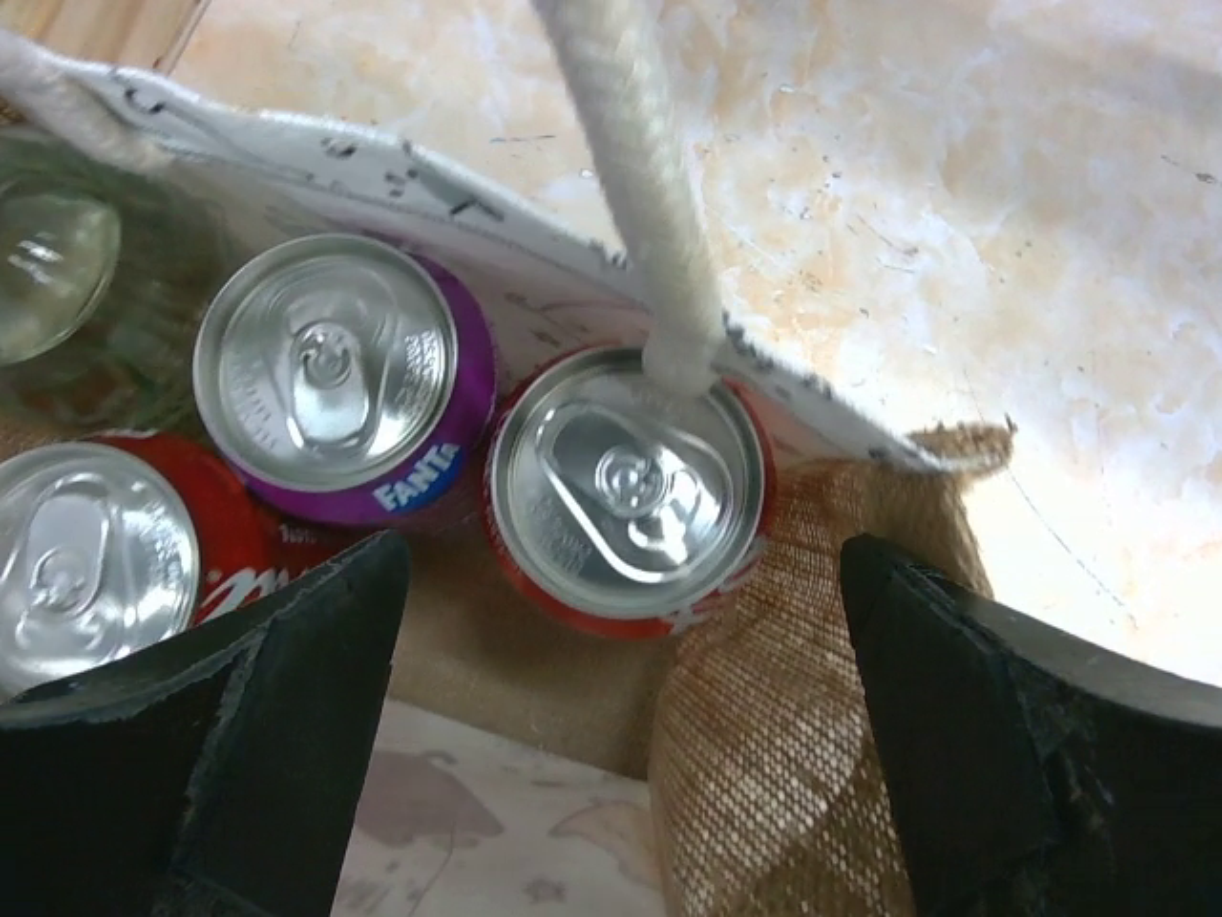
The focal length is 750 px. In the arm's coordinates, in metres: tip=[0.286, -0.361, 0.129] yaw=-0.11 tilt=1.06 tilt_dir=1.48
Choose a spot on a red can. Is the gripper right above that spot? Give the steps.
Red can: pixel (256, 549)
Spot straight below the gripper: (625, 555)
Offset right in the picture ~ -0.080 m
Offset up in the picture ~ 0.001 m
Picture right, in the arm's axes = (cos(yaw), sin(yaw)) = (cos(-0.11), sin(-0.11)) = (0.994, -0.110)
Picture up, in the arm's axes = (-sin(yaw), cos(yaw)) = (0.110, 0.994)
Move = offset right * picture right + offset up * picture up = -0.080 * (0.994, -0.110) + 0.001 * (0.110, 0.994) = (-0.079, 0.010) m
New position = tip + move = (0.286, -0.361) + (-0.079, 0.010) = (0.207, -0.351) m
Distance to move = sqrt((-0.079)**2 + 0.010**2) = 0.080 m
Lined up (within 0.02 m)? 0.080 >= 0.02, so no
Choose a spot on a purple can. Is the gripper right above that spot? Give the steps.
Purple can: pixel (346, 358)
Spot straight below the gripper: (625, 555)
Offset right in the picture ~ -0.057 m
Offset up in the picture ~ 0.039 m
Picture right, in the arm's axes = (cos(yaw), sin(yaw)) = (cos(-0.11), sin(-0.11)) = (0.994, -0.110)
Picture up, in the arm's axes = (-sin(yaw), cos(yaw)) = (0.110, 0.994)
Move = offset right * picture right + offset up * picture up = -0.057 * (0.994, -0.110) + 0.039 * (0.110, 0.994) = (-0.052, 0.045) m
New position = tip + move = (0.286, -0.361) + (-0.052, 0.045) = (0.234, -0.316) m
Distance to move = sqrt((-0.052)**2 + 0.045**2) = 0.069 m
Lined up (within 0.02 m)? 0.069 >= 0.02, so no
